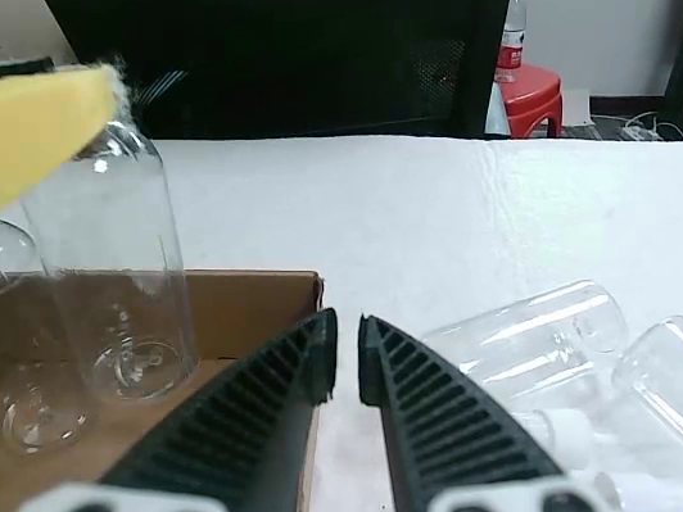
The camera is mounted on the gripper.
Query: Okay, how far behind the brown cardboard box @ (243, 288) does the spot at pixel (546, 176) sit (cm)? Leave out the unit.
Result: 15
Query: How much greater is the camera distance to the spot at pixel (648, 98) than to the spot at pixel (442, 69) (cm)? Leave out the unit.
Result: 137
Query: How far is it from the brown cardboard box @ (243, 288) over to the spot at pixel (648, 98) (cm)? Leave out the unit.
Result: 212
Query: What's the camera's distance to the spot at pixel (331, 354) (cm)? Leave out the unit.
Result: 13
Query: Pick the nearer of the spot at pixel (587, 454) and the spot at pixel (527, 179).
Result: spot at pixel (587, 454)
